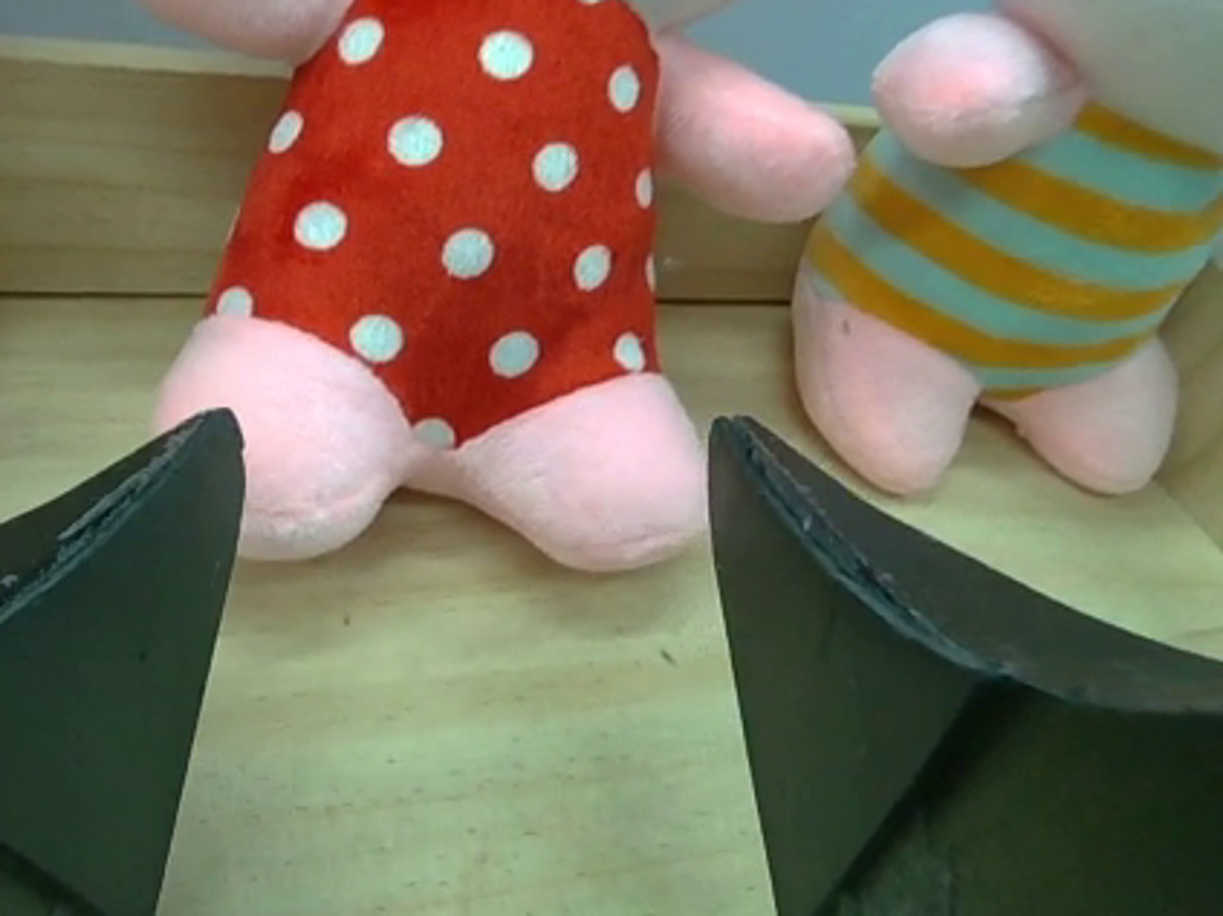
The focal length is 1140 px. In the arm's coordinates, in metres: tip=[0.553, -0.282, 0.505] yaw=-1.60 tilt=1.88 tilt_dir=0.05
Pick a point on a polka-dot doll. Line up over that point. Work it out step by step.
Polka-dot doll: at (466, 192)
Spot straight below the gripper: (400, 709)
Error right in the picture ≈ -0.007 m (measured parallel to the ground, though from here the point appears right of the landing spot)
Error up in the picture ≈ 0.047 m
Picture right, in the arm's axes = (cos(yaw), sin(yaw)) = (cos(-1.60), sin(-1.60)) = (-0.029, -1.000)
Picture up, in the arm's axes = (-sin(yaw), cos(yaw)) = (1.000, -0.029)
Move = error right * picture right + error up * picture up = -0.007 * (-0.029, -1.000) + 0.047 * (1.000, -0.029) = (0.047, 0.006) m
New position = tip + move = (0.553, -0.282) + (0.047, 0.006) = (0.600, -0.276) m
Length of the move = sqrt(0.047^2 + 0.006^2) = 0.047 m
Lined up already (within 0.02 m)? 0.047 >= 0.02, so no
